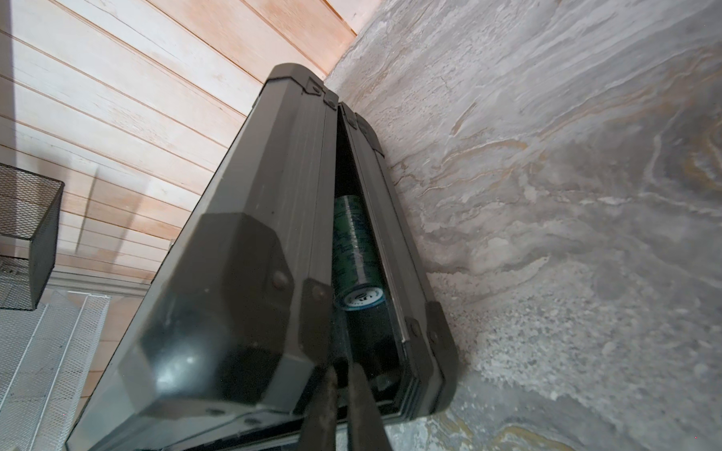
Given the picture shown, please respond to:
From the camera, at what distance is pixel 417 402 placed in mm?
120

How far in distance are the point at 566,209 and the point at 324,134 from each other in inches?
5.54

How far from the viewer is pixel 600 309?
4.80 inches

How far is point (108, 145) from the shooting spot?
17.70 inches

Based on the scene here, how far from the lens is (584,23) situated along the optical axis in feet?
0.52

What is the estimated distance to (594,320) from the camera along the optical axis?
12.2 centimetres

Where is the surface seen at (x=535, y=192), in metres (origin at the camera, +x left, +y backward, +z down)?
(-0.092, -0.151, -0.016)

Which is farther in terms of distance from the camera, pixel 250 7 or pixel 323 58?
pixel 323 58

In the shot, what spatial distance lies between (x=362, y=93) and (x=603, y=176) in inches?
8.99

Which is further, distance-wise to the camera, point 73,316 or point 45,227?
point 73,316

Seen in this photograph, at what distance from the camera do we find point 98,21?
326 millimetres

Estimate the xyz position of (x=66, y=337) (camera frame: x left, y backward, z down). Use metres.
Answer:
(0.698, -0.588, 0.247)

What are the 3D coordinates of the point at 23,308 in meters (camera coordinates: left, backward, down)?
(0.737, -0.536, 0.170)

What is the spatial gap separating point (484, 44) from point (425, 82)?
0.05m

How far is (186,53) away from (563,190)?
46.7 cm

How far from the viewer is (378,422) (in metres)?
0.07

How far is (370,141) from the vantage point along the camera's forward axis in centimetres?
22.5

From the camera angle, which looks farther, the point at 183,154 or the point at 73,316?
the point at 73,316

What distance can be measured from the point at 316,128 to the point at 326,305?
0.385 ft

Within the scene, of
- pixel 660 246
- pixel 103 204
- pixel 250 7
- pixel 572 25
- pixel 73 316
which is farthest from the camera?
pixel 73 316

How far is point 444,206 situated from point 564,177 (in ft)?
0.21

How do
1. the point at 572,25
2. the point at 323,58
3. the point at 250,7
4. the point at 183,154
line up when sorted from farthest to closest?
the point at 183,154
the point at 323,58
the point at 250,7
the point at 572,25

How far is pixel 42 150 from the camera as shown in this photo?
1.406ft
